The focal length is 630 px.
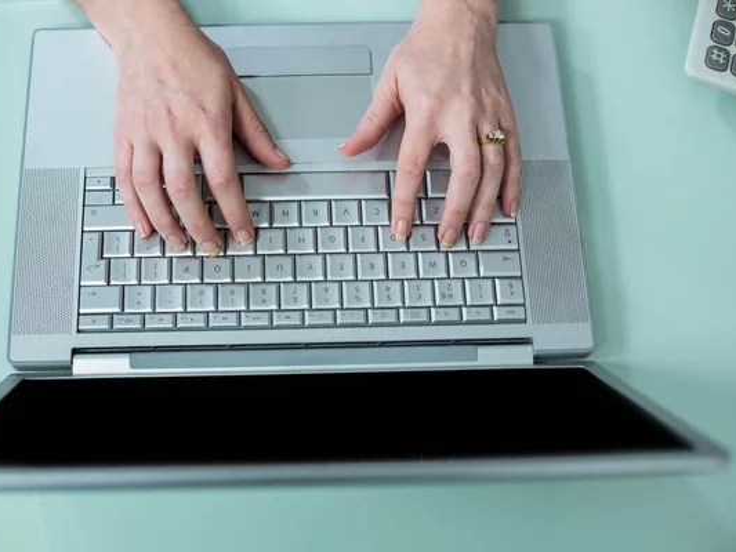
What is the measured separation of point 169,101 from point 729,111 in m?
0.52

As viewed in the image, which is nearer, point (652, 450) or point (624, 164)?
point (652, 450)

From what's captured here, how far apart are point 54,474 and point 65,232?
0.22m

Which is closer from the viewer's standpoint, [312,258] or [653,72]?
[312,258]

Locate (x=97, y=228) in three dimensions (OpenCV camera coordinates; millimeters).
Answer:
(-225, -40, 519)

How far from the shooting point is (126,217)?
523 mm

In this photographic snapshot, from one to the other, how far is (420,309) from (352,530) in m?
0.18

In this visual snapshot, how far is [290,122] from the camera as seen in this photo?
56cm

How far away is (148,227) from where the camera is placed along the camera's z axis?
20.2 inches

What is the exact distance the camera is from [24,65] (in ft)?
1.94

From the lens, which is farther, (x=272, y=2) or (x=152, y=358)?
(x=272, y=2)

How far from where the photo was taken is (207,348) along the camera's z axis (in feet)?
1.68

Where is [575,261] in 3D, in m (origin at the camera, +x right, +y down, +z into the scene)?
(0.17, -0.01, 0.54)

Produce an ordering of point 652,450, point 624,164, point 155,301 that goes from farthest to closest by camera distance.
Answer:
point 624,164, point 155,301, point 652,450

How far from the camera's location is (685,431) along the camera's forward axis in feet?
1.34

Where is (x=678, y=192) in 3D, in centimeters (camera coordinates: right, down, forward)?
(28, -8, 59)

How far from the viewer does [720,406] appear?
0.54 m

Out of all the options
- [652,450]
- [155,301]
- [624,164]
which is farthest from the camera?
[624,164]

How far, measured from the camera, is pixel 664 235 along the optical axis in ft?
1.89

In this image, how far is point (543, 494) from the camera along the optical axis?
50cm

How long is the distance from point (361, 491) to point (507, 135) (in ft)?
1.06

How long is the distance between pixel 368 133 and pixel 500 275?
0.16 meters

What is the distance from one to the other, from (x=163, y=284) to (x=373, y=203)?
185 mm
